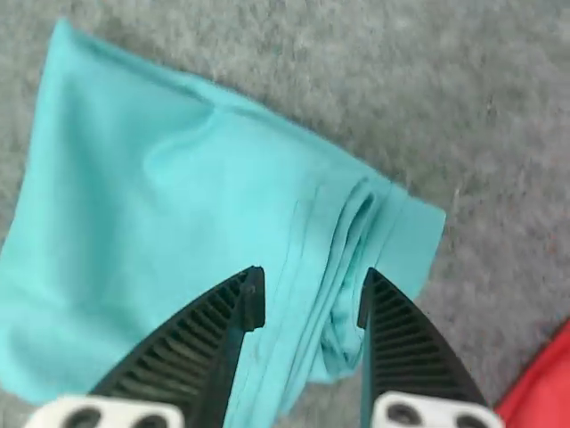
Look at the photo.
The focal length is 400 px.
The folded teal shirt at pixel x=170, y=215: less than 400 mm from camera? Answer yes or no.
Yes.
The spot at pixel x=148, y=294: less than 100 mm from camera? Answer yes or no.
No.
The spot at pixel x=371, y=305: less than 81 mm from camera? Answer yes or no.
No.
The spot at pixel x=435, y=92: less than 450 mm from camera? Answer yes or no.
Yes.
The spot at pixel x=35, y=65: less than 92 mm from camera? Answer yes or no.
No.
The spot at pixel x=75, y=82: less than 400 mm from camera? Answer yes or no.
Yes.
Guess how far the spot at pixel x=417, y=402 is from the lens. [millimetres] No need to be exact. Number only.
74
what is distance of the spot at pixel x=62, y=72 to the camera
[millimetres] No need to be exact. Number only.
177
